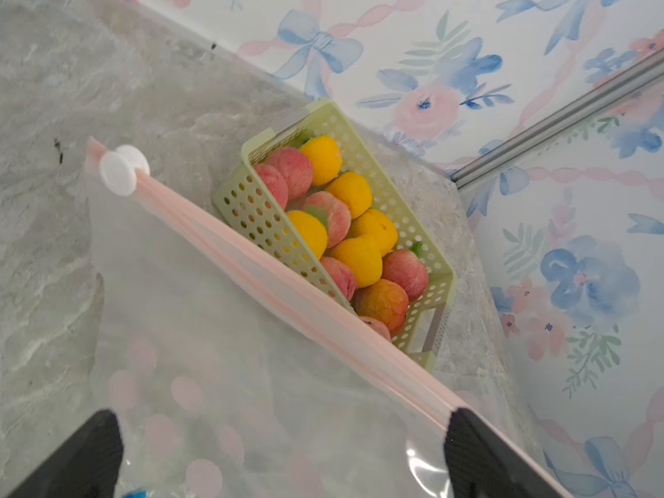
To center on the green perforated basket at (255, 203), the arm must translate left.
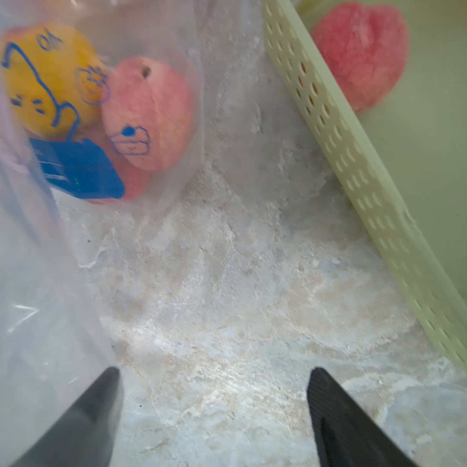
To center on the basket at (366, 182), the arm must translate right.
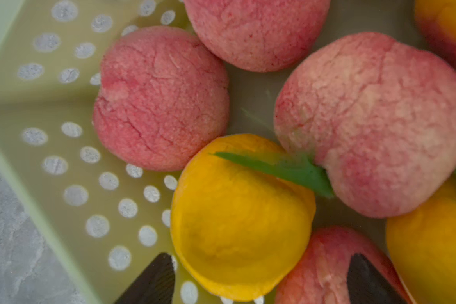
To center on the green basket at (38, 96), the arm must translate left.
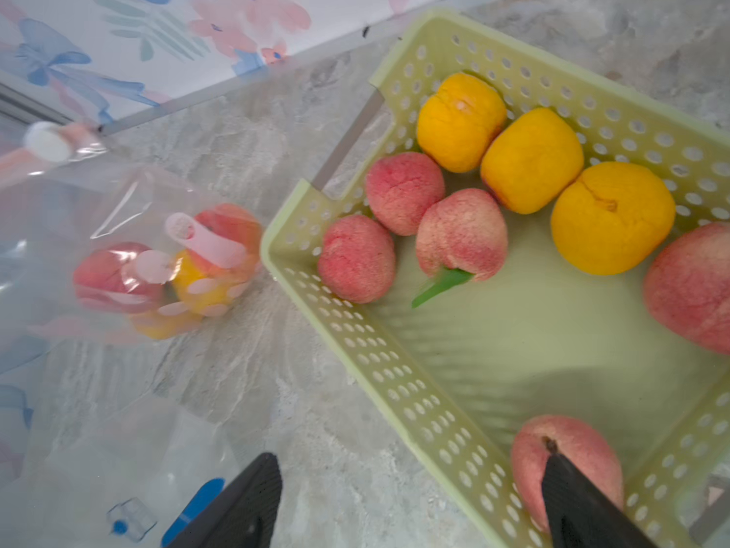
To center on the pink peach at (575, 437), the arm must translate right.
